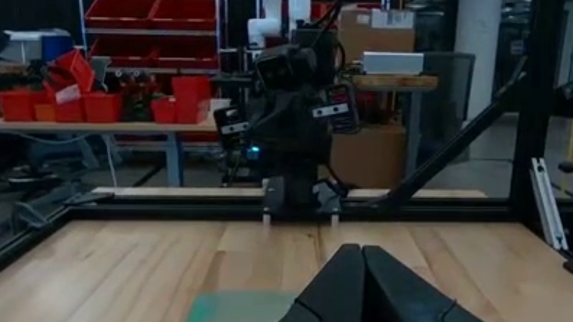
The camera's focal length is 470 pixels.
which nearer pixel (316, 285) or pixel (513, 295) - pixel (316, 285)
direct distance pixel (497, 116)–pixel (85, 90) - 202.8 cm
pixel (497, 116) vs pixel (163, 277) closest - pixel (163, 277)
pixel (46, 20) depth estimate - 469.2 cm
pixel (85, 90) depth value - 228.9 cm
